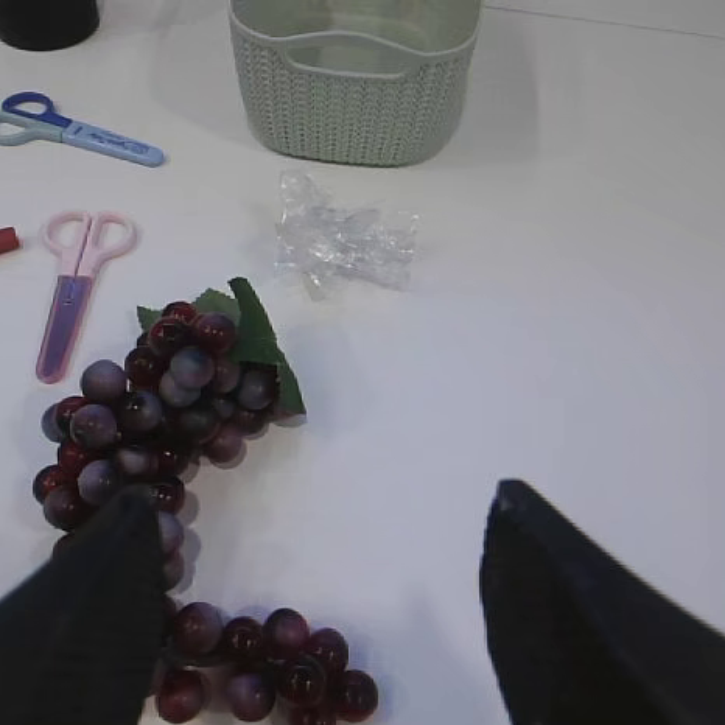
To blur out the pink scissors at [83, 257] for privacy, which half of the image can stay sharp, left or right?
Right
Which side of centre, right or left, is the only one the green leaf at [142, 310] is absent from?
Right
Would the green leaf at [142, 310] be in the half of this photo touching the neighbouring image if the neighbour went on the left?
Yes
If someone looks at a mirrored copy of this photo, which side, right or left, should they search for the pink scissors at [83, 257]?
Right
